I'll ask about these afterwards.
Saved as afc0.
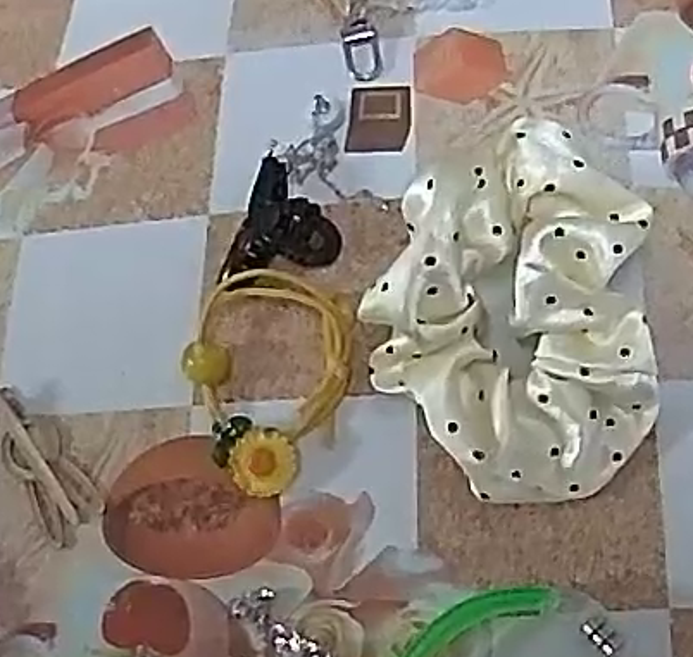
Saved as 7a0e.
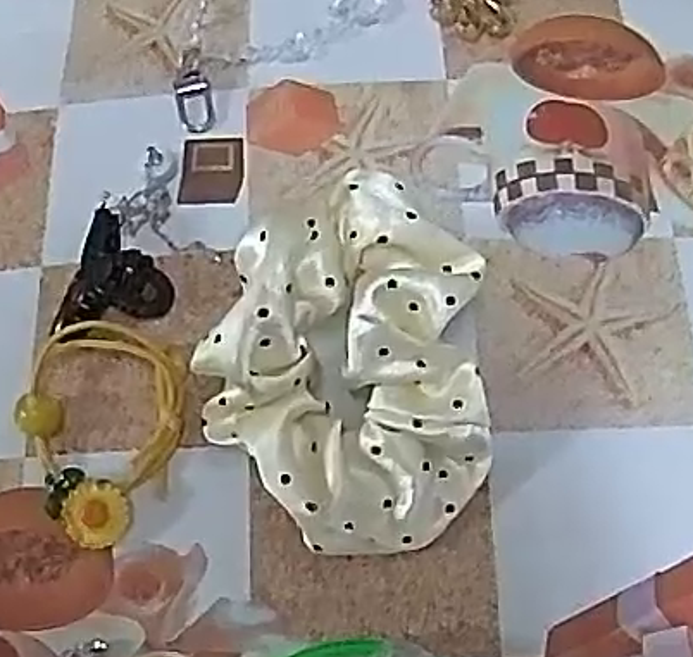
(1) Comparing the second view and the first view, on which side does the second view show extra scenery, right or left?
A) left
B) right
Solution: B) right
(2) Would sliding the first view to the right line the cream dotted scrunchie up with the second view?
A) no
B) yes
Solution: A) no
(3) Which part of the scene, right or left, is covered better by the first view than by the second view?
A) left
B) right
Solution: A) left
